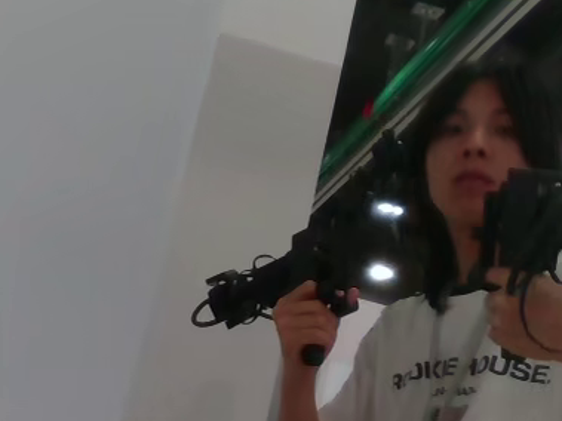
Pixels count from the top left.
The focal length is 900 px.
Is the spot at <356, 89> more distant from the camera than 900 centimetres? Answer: No.
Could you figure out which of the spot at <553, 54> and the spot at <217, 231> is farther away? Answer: The spot at <553, 54> is more distant.
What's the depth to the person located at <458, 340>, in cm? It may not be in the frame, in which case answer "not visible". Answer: 112 centimetres from the camera.
